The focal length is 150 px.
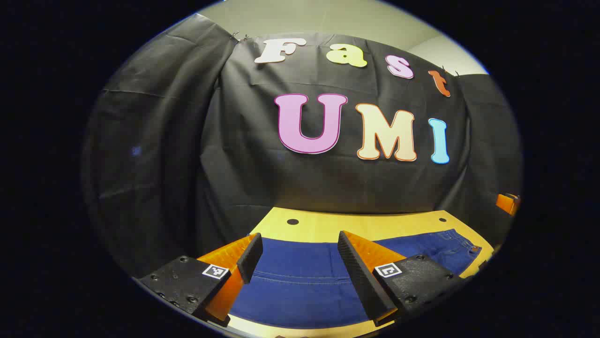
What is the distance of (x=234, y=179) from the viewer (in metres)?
0.852

